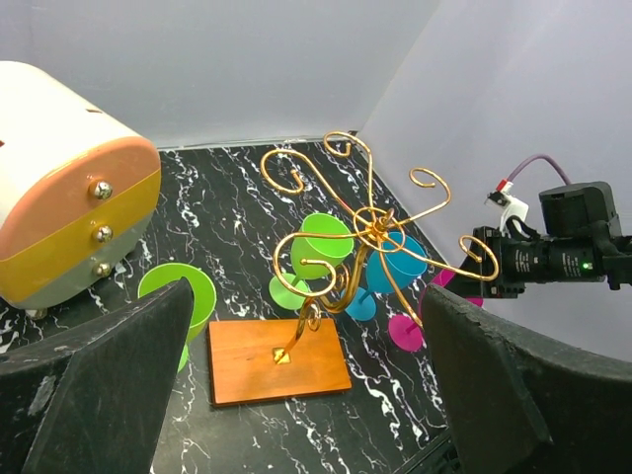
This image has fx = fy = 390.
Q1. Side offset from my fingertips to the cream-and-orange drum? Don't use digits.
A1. twenty-three centimetres left

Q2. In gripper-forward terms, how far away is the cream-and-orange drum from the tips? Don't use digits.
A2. twenty-one centimetres

